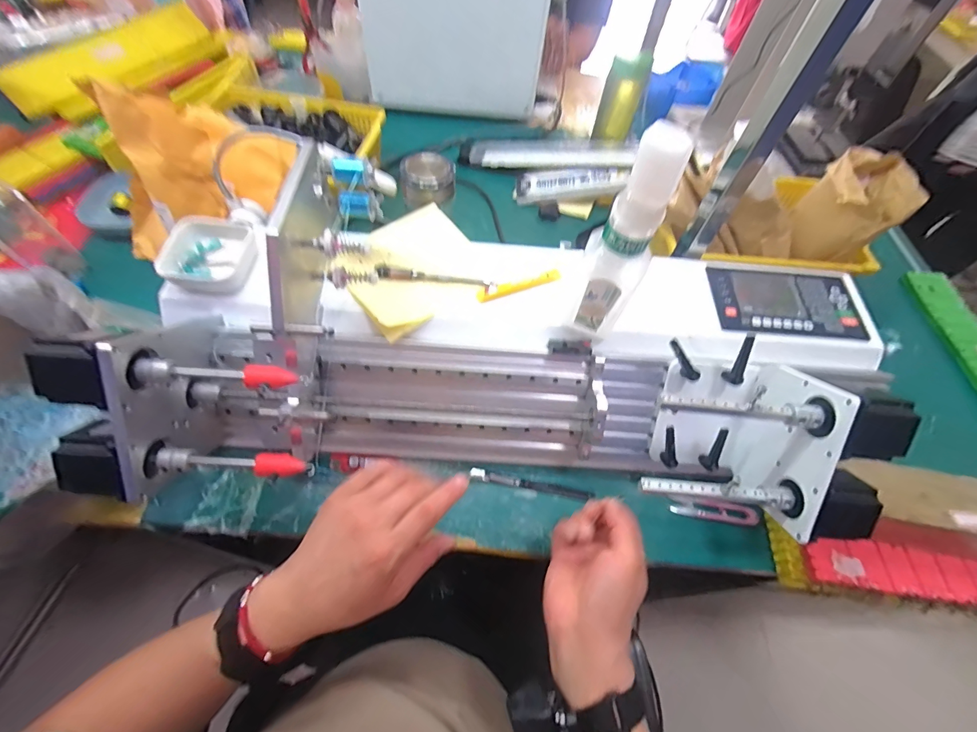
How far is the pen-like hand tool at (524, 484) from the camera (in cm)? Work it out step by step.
Opposite edges: (468, 473), (594, 496)
Real size across the view ≈ 15.2 cm
Size in the image = √((594 − 468)² + (496 − 473)²) = 128 px
Focal length ≈ 410 px
Depth = focal length × real size / size in the image = 410 × 15.2 / 128 = 48.7 cm
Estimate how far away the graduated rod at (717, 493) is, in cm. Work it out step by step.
Opposite edges: (638, 483), (795, 499)
Real size across the view ≈ 14.5 cm
Size in the image = √((795 − 638)² + (499 − 483)²) = 158 px
Depth = focal length × real size / size in the image = 410 × 14.5 / 158 = 37.6 cm
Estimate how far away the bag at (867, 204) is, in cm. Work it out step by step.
Opposite edges: (789, 256), (905, 160)
Real size across the view ≈ 21.8 cm
Size in the image = √((905 − 789)² + (256 − 160)²) = 151 px
Depth = focal length × real size / size in the image = 410 × 21.8 / 151 = 59.2 cm
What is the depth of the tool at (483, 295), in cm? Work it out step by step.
Opposite edges: (377, 275), (559, 279)
Real size across the view ≈ 20.7 cm
Size in the image = √((559 − 377)² + (279 − 275)²) = 182 px
Depth = focal length × real size / size in the image = 410 × 20.7 / 182 = 46.6 cm
